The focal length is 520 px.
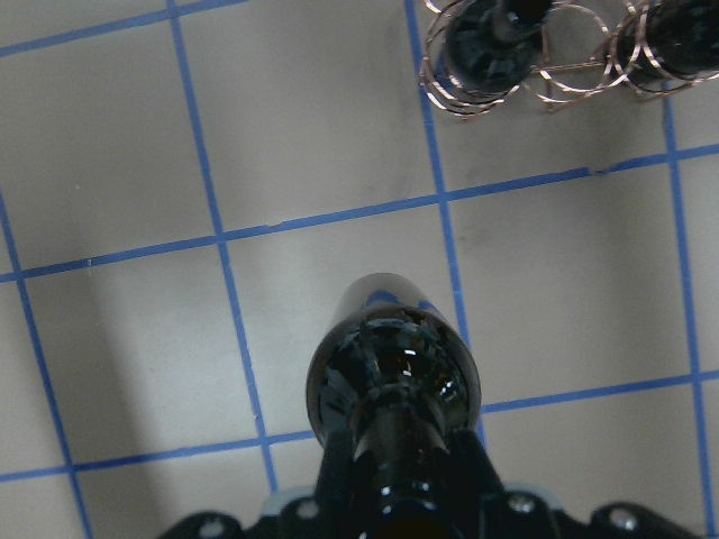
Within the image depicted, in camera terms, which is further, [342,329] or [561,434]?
[561,434]

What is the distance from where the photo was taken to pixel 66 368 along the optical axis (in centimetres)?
60.0

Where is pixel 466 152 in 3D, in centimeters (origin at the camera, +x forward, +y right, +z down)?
(54.1, 10.5, -11.9)

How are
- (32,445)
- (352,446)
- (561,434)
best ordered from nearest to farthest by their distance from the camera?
(352,446)
(561,434)
(32,445)

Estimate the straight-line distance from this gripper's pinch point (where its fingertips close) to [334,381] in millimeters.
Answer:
50

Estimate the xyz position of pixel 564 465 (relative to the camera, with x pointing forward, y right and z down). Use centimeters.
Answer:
(58.1, 22.2, 22.4)

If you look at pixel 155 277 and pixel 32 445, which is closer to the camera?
pixel 155 277

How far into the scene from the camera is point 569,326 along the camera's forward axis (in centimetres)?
55.9

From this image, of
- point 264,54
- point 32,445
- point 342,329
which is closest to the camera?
point 342,329

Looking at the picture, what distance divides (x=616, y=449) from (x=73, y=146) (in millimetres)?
684

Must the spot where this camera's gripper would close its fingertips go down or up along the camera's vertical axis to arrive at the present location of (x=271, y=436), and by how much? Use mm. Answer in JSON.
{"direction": "down", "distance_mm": 136}

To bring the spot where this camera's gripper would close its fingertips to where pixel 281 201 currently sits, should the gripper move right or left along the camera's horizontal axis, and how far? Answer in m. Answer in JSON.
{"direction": "left", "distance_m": 0.102}

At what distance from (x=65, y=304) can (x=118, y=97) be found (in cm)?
24.1

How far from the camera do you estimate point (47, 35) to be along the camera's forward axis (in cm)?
54.9

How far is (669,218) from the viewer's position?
53.8 cm

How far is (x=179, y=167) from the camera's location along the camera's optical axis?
0.56 m

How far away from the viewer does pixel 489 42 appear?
0.36 m

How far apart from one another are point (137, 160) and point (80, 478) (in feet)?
1.27

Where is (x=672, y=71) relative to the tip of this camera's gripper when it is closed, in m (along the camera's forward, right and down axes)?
(0.259, 0.238, -0.218)

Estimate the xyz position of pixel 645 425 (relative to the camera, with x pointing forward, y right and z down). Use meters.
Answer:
(0.569, 0.307, 0.175)

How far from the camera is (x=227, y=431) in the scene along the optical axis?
0.60 meters

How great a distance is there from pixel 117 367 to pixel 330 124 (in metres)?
0.37

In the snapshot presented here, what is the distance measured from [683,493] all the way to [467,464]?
588 mm

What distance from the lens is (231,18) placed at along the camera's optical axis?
0.54 meters

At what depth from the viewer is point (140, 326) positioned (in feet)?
1.93

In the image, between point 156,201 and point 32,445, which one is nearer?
point 156,201

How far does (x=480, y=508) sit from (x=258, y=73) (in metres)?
0.52
